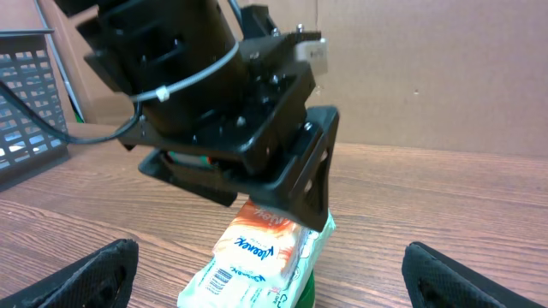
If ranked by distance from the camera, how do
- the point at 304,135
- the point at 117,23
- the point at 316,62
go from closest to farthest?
the point at 117,23, the point at 304,135, the point at 316,62

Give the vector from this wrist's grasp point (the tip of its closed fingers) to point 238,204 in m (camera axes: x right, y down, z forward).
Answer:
(-0.052, 0.047, 0.345)

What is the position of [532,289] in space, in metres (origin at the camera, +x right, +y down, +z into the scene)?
(0.257, 0.135, 0.273)

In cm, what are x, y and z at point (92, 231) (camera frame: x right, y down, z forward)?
(-26.4, 11.6, 40.6)

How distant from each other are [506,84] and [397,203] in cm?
29.6

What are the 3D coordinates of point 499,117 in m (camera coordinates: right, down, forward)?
(0.412, -0.064, 0.497)

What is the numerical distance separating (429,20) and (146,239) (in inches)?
22.55

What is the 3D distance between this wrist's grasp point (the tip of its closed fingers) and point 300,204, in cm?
4.7

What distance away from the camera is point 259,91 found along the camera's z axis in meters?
0.133

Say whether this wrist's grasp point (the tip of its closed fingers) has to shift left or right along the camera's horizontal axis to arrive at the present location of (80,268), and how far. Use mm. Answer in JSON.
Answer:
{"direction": "left", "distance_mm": 49}

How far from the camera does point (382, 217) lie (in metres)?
0.386

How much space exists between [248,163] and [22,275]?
40.6cm

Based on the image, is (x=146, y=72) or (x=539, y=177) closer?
(x=146, y=72)

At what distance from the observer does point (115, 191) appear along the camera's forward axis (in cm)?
50.7

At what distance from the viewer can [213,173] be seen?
0.127m

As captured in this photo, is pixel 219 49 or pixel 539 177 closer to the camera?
pixel 219 49

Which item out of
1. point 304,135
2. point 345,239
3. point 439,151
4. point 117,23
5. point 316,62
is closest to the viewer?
point 117,23

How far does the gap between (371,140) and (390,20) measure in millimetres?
237

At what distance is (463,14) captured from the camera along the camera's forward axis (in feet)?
1.491

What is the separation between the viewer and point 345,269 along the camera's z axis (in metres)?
0.311

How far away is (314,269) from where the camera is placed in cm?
31.4

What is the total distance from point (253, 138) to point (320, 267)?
0.259 m

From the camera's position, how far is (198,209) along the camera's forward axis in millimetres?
438

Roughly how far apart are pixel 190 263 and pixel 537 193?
19.75 inches

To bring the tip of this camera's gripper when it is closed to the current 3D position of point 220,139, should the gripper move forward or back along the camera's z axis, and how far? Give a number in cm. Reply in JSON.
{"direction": "forward", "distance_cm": 1.9}

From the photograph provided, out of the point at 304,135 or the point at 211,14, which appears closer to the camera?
the point at 211,14

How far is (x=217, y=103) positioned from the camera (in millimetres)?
122
